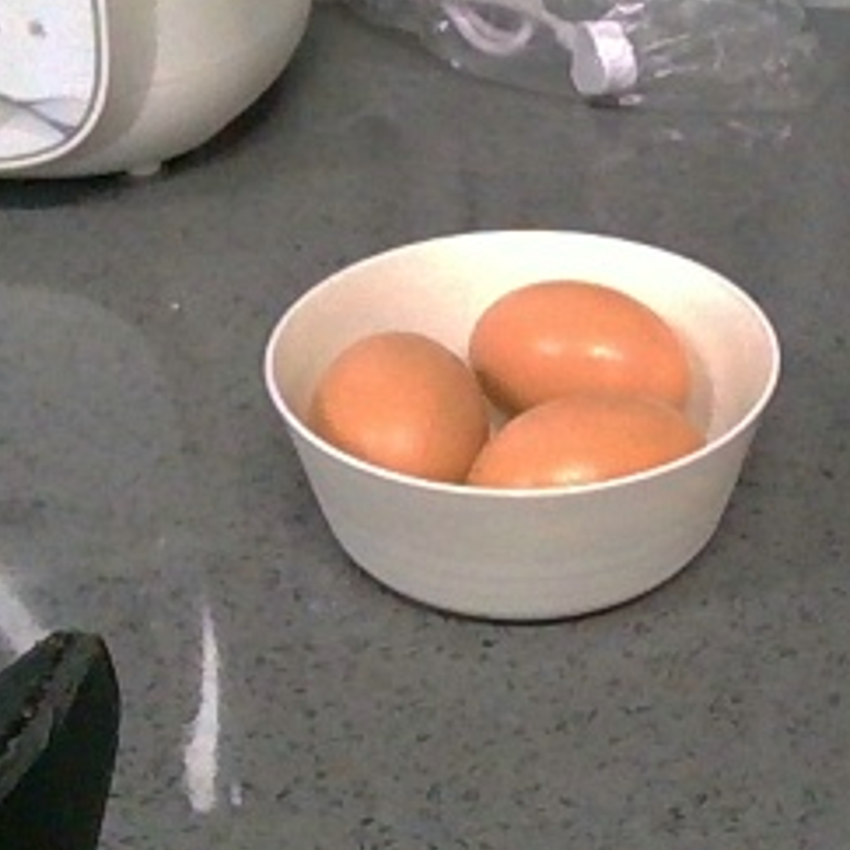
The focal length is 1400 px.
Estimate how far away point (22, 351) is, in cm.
41.6
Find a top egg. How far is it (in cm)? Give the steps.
Location: (550, 341)
Opposite edges: (470, 347), (679, 343)
Size in the image = √((679 - 470)² + (347 - 343)²) = 209 px
Real size ≈ 5.3 cm
Distance from the camera = focal length · real size / size in the image = 1400 · 5.3 / 209 = 35.5 cm
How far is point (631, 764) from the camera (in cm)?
27.4
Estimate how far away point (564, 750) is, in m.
0.278
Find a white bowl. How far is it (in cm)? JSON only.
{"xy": [519, 554], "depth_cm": 28.8}
